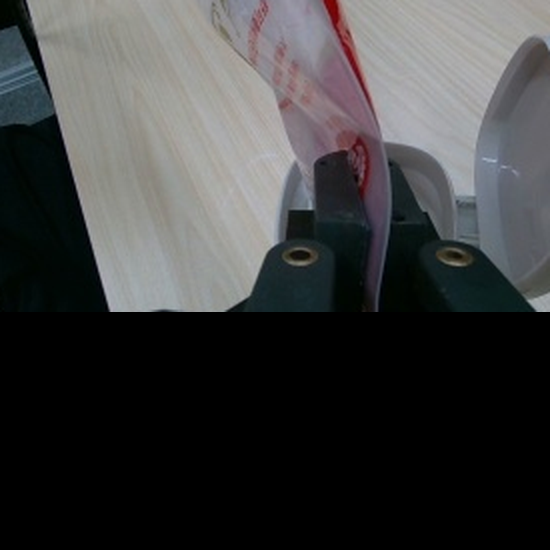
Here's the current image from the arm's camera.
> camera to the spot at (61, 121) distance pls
38.6 centimeters
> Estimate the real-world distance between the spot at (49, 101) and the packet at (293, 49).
137.6 centimeters
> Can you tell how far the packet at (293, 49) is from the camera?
11.0 centimeters
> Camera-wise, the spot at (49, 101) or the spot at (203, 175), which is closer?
The spot at (203, 175)
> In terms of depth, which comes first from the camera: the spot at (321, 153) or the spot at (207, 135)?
The spot at (321, 153)
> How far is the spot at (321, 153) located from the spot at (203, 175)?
20.2 centimeters
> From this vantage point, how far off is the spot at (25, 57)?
142.3 centimeters
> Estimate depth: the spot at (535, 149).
13.2 centimeters
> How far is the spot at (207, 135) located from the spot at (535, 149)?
25.8 centimeters
